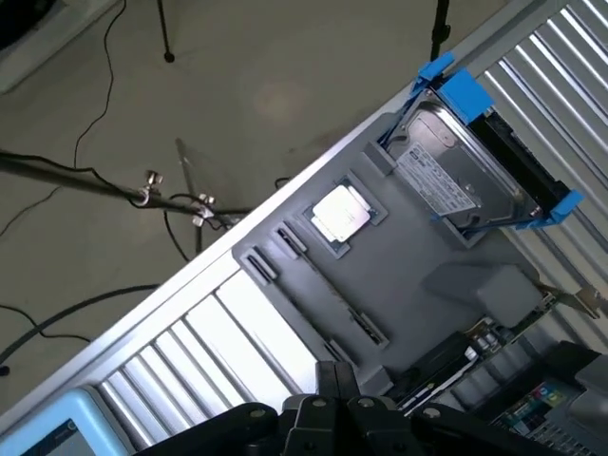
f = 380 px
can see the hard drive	yes
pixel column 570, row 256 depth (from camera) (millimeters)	357
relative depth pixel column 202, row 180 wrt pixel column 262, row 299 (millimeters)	881
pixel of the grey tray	column 418, row 275
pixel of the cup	not visible
